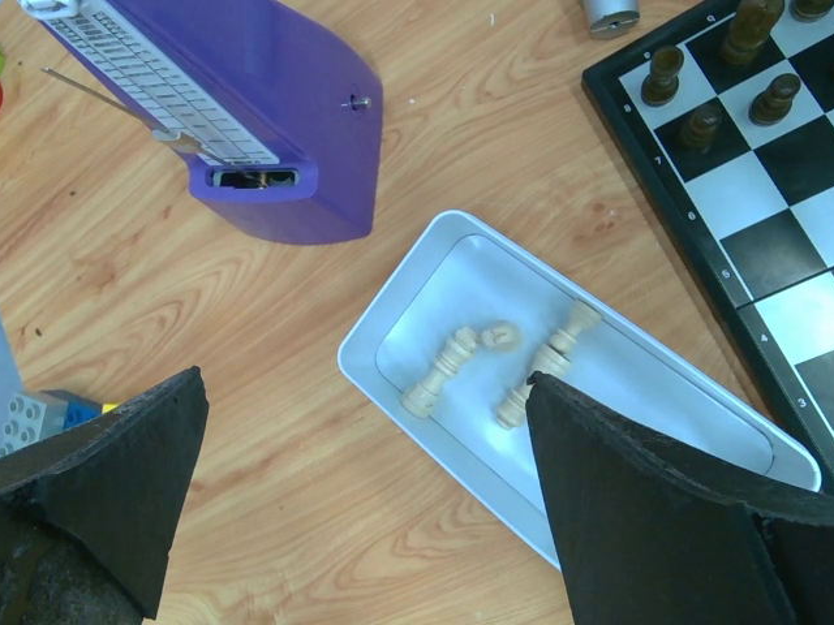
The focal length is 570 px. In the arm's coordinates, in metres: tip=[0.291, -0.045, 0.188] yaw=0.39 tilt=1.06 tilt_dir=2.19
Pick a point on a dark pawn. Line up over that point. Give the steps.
Dark pawn: at (769, 110)
Going straight down, the gripper lands at: (485, 387)
Offset right in the picture ≈ 0.136 m
Offset up in the picture ≈ 0.125 m
Picture right, in the arm's axes = (cos(yaw), sin(yaw)) = (cos(0.39), sin(0.39)) = (0.925, 0.380)
Picture up, in the arm's axes = (-sin(yaw), cos(yaw)) = (-0.380, 0.925)
Move = offset right × picture right + offset up × picture up = 0.136 × (0.925, 0.380) + 0.125 × (-0.380, 0.925) = (0.078, 0.167) m
Goal = tip + move = (0.291, -0.045) + (0.078, 0.167) = (0.369, 0.122) m
Distance to move = √(0.078² + 0.167²) = 0.184 m
Lined up before moving (within 0.02 m)? 0.184 ≥ 0.02, so no
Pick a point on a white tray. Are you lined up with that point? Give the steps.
White tray: at (465, 280)
Going straight down, the gripper lands at: (485, 387)
Offset right in the picture ≈ -0.009 m
Offset up in the picture ≈ 0.060 m
Picture right, in the arm's axes = (cos(yaw), sin(yaw)) = (cos(0.39), sin(0.39)) = (0.925, 0.380)
Picture up, in the arm's axes = (-sin(yaw), cos(yaw)) = (-0.380, 0.925)
Move = offset right × picture right + offset up × picture up = -0.009 × (0.925, 0.380) + 0.060 × (-0.380, 0.925) = (-0.031, 0.052) m
Goal = tip + move = (0.291, -0.045) + (-0.031, 0.052) = (0.260, 0.007) m
Distance to move = √((-0.031)² + 0.052²) = 0.061 m
Lined up (within 0.02 m)? 0.061 ≥ 0.02, so no
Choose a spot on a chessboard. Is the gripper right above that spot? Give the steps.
Chessboard: at (781, 198)
Going straight down, the gripper lands at: (485, 387)
Offset right in the picture ≈ 0.140 m
Offset up in the picture ≈ 0.086 m
Picture right, in the arm's axes = (cos(yaw), sin(yaw)) = (cos(0.39), sin(0.39)) = (0.925, 0.380)
Picture up, in the arm's axes = (-sin(yaw), cos(yaw)) = (-0.380, 0.925)
Move = offset right × picture right + offset up × picture up = 0.140 × (0.925, 0.380) + 0.086 × (-0.380, 0.925) = (0.097, 0.133) m
Goal = tip + move = (0.291, -0.045) + (0.097, 0.133) = (0.388, 0.088) m
Distance to move = √(0.097² + 0.133²) = 0.165 m
Lined up (within 0.02 m)? 0.165 ≥ 0.02, so no
